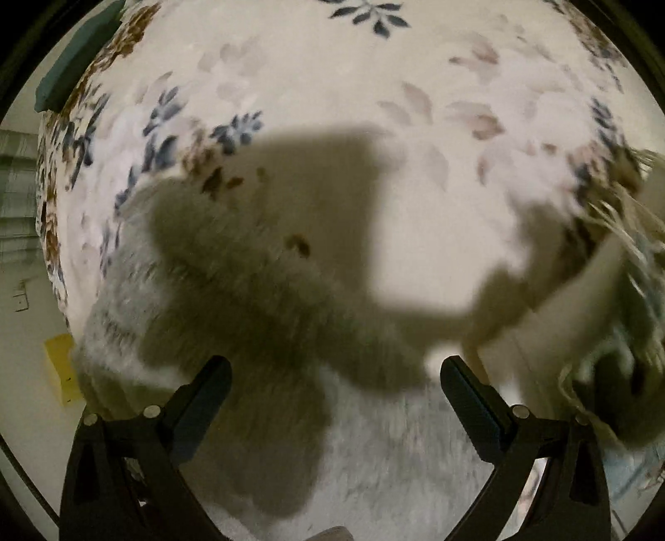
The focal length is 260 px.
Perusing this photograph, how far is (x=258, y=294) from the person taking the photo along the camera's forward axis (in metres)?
0.112

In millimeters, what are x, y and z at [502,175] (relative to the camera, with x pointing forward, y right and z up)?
(94, 83, 53)

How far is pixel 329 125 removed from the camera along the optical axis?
0.334ft

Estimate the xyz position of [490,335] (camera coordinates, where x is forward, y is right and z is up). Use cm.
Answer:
(10.5, 7.8, -2.5)

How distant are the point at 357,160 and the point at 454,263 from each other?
0.208ft

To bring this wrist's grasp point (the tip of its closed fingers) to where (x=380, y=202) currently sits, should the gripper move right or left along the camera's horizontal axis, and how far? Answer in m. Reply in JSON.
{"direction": "right", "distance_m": 0.021}

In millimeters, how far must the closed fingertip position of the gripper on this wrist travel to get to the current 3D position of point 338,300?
33

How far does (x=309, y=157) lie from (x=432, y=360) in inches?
4.40

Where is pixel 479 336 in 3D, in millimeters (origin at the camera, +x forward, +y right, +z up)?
(106, 72, -25)

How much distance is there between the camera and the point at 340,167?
0.105m

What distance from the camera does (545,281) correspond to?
3.82 inches

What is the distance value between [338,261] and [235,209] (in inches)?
2.25

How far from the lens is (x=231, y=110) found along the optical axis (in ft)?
0.346

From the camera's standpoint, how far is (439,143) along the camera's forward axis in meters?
0.096

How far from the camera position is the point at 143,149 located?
0.380 feet

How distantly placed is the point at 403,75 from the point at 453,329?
13.0 cm

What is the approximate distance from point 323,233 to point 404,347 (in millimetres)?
64

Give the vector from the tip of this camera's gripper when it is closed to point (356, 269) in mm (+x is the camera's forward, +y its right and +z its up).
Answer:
(-20, 11, 41)

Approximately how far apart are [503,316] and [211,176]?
16.6 cm

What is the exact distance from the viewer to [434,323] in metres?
0.109

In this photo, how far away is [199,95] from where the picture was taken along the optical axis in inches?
4.17
